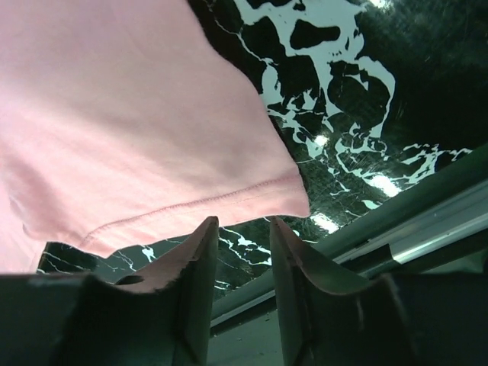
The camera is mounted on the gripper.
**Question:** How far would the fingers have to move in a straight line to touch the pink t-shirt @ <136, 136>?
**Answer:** about 6.9 centimetres

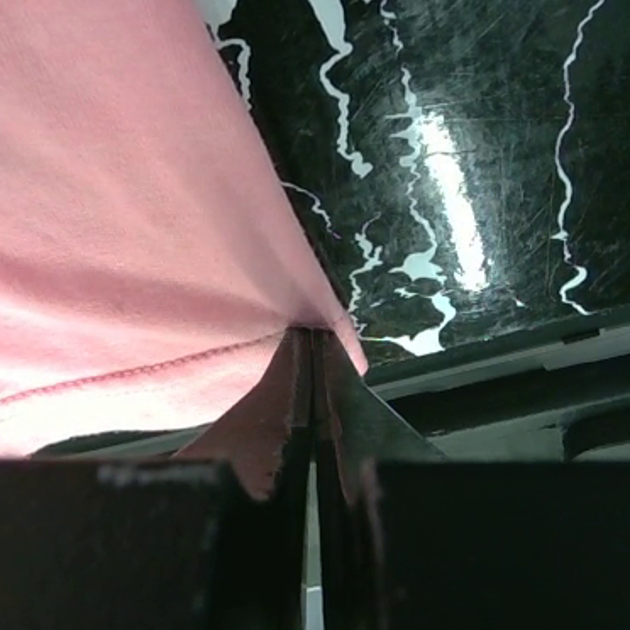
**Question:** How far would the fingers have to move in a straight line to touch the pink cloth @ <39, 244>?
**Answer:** about 6.2 centimetres

